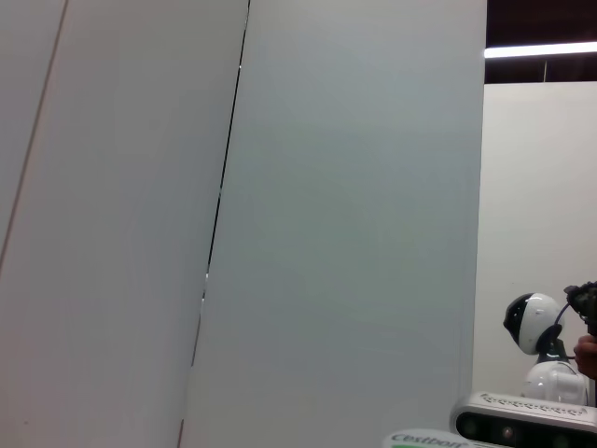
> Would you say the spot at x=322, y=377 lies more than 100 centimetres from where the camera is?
No.
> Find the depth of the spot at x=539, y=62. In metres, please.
Roughly 3.498 metres from the viewpoint.
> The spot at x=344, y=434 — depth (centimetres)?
74.4 centimetres from the camera.
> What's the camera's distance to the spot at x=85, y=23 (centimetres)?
Estimated at 57.7 centimetres.
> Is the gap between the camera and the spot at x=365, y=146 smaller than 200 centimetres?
Yes.
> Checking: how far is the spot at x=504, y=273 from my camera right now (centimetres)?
Roughly 276.5 centimetres from the viewpoint.
